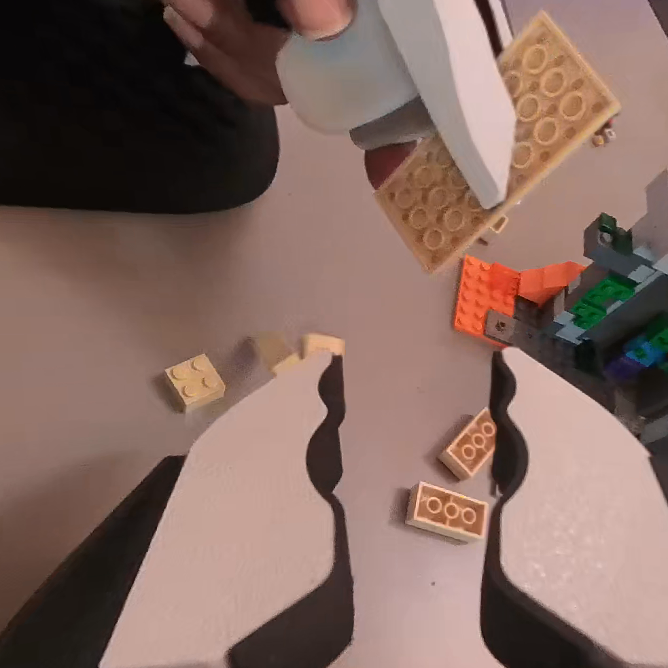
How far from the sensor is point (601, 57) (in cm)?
45.2

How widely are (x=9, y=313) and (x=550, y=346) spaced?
9.37 inches

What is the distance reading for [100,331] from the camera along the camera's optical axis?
0.23 metres

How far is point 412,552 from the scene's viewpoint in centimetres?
21.2

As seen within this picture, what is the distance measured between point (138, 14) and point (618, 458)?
0.970 ft

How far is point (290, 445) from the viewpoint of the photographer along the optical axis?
3.78 inches

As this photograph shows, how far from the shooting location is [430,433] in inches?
9.46

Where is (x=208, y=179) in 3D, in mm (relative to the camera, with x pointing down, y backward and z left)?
(-64, -259, 50)

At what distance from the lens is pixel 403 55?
137 millimetres

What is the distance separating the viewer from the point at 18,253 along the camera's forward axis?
0.23 m

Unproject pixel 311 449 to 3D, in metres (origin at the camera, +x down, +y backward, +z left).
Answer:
(0.021, -0.095, 0.003)

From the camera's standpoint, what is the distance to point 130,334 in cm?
22.9

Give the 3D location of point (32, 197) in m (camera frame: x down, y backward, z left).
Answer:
(-0.050, -0.242, 0.113)

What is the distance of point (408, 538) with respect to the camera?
0.702 feet
